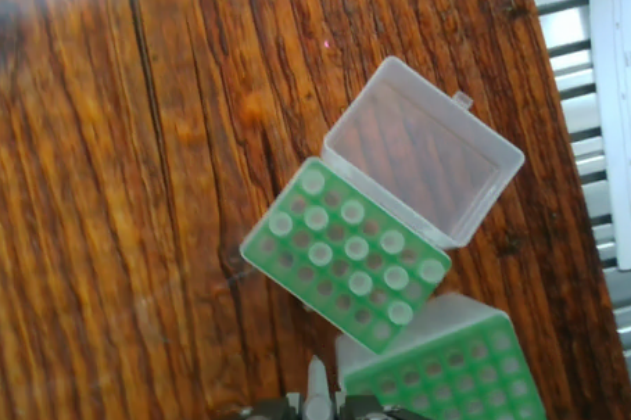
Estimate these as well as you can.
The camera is 22 inches above the table.
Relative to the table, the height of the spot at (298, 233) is 6 inches.
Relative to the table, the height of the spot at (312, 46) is 0 inches.
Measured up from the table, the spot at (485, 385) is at 5 inches.
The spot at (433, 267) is 6 inches above the table.
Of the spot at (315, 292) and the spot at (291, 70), the spot at (291, 70) is lower.
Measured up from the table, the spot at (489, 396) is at 5 inches.
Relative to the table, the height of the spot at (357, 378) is 5 inches.
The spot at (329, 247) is 6 inches above the table.
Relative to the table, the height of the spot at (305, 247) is 5 inches.
